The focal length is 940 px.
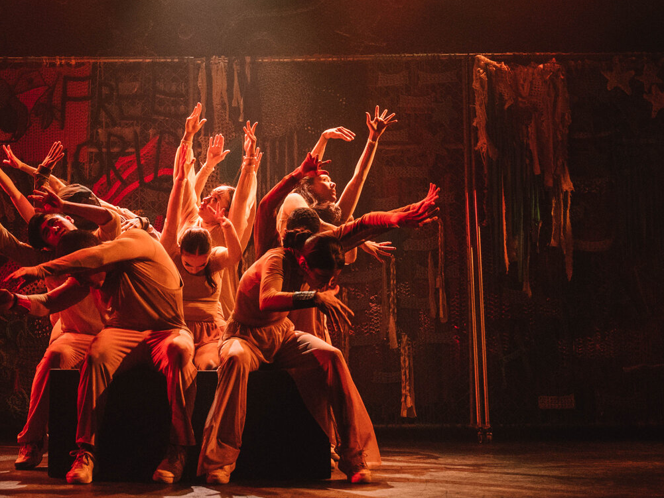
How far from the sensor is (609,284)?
6704mm

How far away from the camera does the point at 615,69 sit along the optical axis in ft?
22.3

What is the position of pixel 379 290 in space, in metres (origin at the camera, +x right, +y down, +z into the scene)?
(0.31, 0.28, 6.49)

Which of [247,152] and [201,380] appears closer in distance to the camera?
[201,380]

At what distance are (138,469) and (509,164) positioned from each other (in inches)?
139

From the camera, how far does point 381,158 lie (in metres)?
6.60

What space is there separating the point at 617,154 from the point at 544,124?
1.77ft

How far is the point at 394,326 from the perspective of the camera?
21.3ft

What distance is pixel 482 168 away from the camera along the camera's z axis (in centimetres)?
668

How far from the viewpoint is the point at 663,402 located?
6.65 meters

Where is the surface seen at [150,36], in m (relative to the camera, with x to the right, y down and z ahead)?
(-1.35, -1.58, 6.78)

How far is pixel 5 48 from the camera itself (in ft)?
21.8

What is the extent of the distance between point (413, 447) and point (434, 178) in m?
1.83

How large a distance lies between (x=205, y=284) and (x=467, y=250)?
207 centimetres

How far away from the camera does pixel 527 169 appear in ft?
22.1

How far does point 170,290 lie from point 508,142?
3.03 meters

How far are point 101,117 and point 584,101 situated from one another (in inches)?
133

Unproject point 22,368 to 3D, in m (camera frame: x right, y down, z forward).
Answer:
(-2.09, 0.81, 6.17)

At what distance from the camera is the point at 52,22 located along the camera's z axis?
672 cm

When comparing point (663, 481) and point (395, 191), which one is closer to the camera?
point (663, 481)

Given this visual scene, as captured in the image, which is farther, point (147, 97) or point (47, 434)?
point (147, 97)
